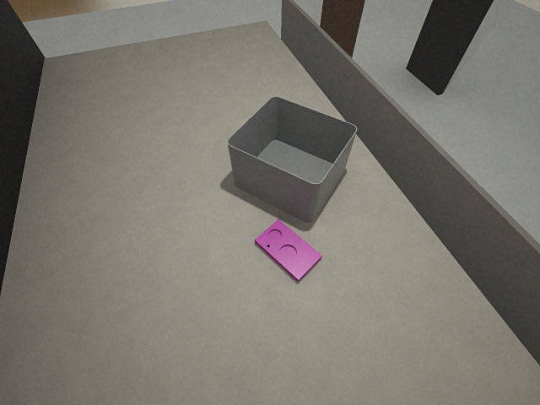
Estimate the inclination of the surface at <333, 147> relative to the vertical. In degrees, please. approximately 0°
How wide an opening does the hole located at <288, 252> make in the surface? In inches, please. approximately 1.9 inches
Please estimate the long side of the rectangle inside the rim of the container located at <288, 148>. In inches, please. approximately 11.1 inches
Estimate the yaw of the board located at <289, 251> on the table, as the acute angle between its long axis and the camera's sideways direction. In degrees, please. approximately 45°
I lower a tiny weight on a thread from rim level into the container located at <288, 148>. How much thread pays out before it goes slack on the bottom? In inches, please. approximately 7.0 inches
